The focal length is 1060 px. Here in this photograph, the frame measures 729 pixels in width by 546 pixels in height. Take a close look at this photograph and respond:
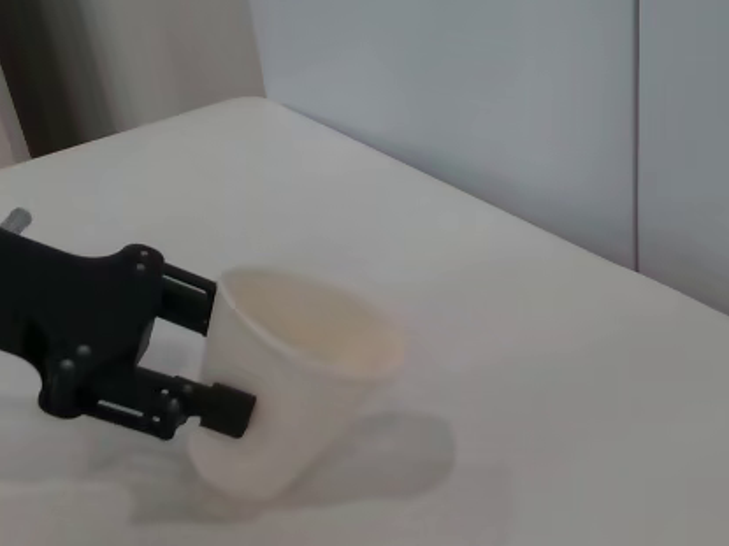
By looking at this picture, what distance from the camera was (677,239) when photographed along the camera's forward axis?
565 mm

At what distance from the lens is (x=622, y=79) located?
0.552 meters

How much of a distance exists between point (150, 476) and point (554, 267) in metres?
0.254

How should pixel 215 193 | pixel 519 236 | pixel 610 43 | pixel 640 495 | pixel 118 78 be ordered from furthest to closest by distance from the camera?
1. pixel 118 78
2. pixel 215 193
3. pixel 519 236
4. pixel 610 43
5. pixel 640 495

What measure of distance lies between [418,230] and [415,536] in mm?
266

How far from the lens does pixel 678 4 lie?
50.1 cm

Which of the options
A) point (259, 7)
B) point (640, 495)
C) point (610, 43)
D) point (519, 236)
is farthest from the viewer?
point (259, 7)

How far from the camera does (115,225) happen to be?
28.28 inches

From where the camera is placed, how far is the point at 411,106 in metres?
0.725

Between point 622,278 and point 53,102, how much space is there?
1659 millimetres

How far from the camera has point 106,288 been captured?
0.393 metres

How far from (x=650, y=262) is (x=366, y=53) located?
0.270 meters

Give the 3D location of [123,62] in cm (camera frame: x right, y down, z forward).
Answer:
(-37.1, -32.6, 165.6)

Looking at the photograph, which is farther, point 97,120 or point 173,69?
point 97,120

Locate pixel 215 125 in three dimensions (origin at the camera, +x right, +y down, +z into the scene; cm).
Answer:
(-12.0, -11.9, 86.2)

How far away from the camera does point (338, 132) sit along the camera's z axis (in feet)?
2.701

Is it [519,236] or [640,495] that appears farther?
[519,236]

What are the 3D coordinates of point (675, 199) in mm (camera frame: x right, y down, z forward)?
(164, -39, 555)

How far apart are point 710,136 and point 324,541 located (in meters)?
0.270

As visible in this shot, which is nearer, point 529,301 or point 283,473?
point 283,473

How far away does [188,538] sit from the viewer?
1.464 feet

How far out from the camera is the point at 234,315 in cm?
40.5

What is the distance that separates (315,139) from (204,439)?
41.4 centimetres
